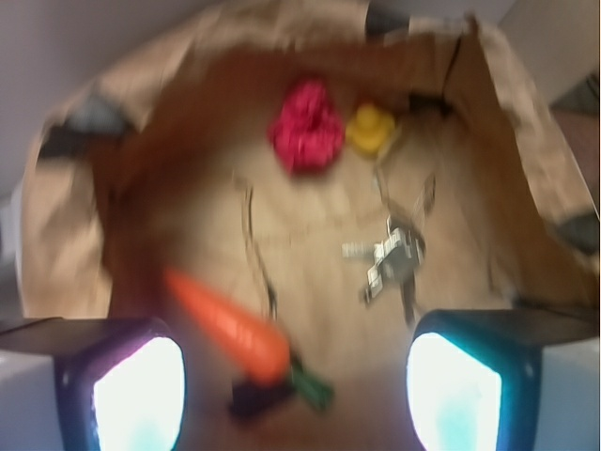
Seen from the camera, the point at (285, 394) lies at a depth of 203 mm.
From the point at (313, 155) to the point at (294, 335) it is 121 mm.
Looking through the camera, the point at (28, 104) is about 196 mm away.
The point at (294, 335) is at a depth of 211 mm.
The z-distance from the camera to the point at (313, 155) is 195 mm.
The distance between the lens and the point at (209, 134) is 222 mm.
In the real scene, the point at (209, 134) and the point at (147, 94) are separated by 90 mm, point to point.
